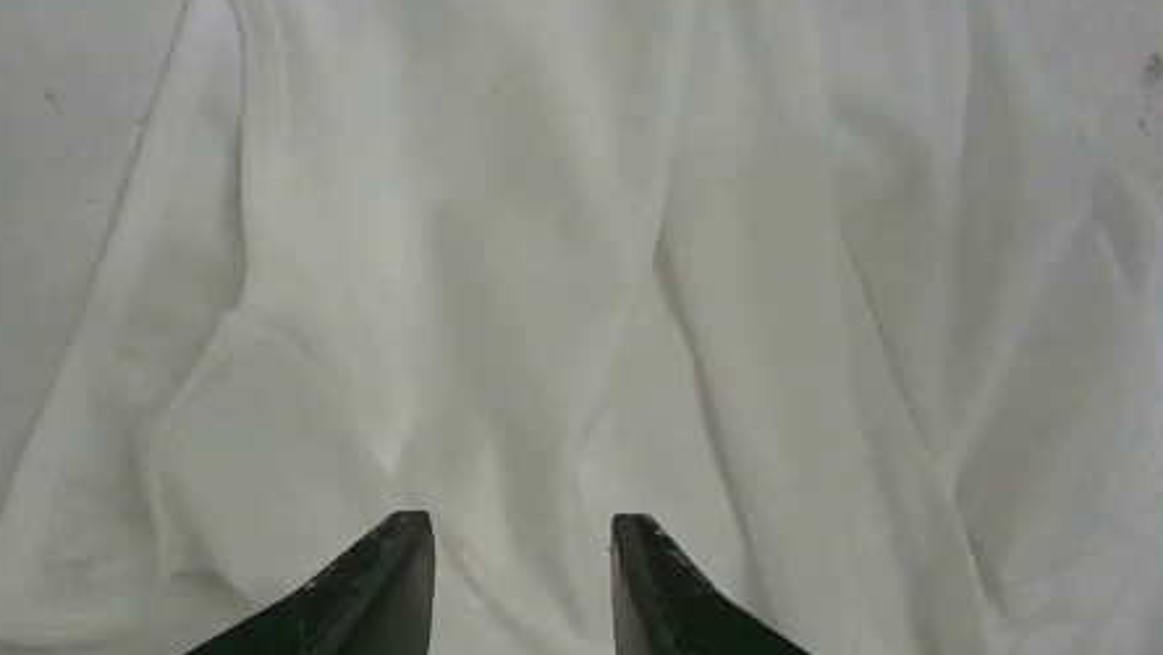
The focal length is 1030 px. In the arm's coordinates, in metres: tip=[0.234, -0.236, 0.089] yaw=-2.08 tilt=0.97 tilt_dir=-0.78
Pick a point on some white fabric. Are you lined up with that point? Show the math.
White fabric: at (669, 197)
Going straight down, the gripper lands at: (393, 513)
Gap right in the image ≈ 0.067 m
Gap up in the image ≈ 0.075 m
Image right, in the arm's axes = (cos(yaw), sin(yaw)) = (cos(-2.08), sin(-2.08)) = (-0.487, -0.873)
Image up, in the arm's axes = (-sin(yaw), cos(yaw)) = (0.873, -0.487)
Move = gap right × image right + gap up × image up = 0.067 × (-0.487, -0.873) + 0.075 × (0.873, -0.487) = (0.033, -0.095) m
Target = tip + move = (0.234, -0.236) + (0.033, -0.095) = (0.267, -0.331) m
Distance to move = √(0.033² + (-0.095)²) = 0.101 m
Lined up (within 0.02 m)? 0.101 ≥ 0.02, so no
